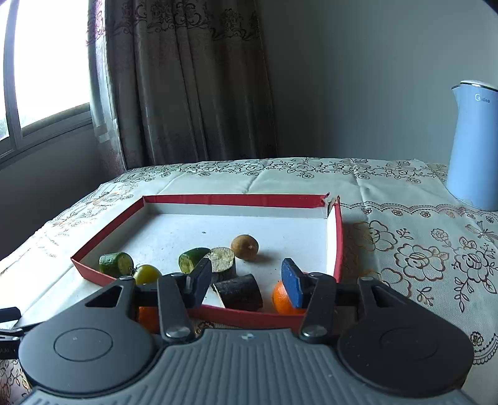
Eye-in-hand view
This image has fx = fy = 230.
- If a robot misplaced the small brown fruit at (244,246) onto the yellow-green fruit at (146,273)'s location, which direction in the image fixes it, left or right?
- right
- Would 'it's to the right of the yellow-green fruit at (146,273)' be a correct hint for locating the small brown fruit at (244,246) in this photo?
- yes
